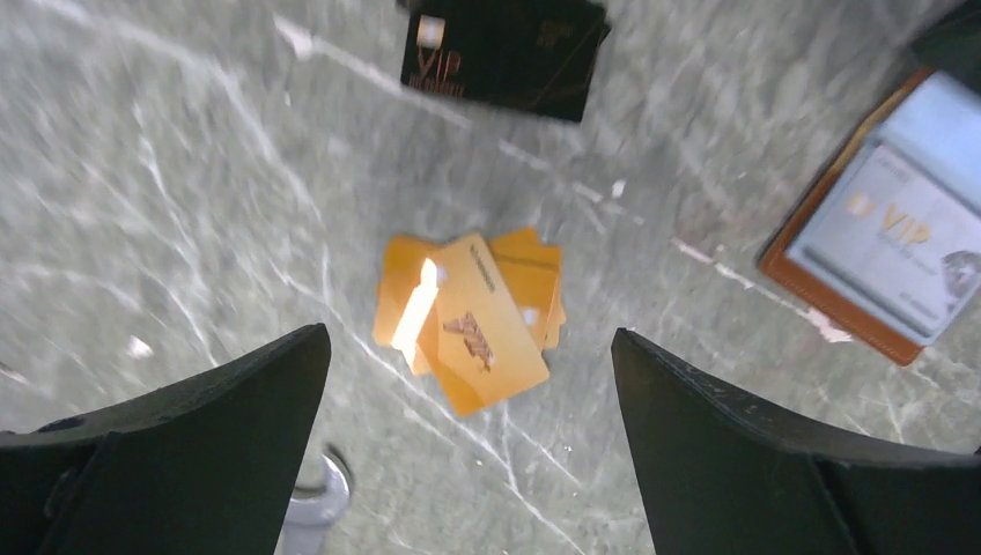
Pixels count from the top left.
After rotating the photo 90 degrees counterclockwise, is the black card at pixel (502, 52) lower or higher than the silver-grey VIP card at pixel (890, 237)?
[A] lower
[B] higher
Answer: [A]
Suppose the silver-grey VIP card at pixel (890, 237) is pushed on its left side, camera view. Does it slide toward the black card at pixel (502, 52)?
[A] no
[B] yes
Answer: [A]
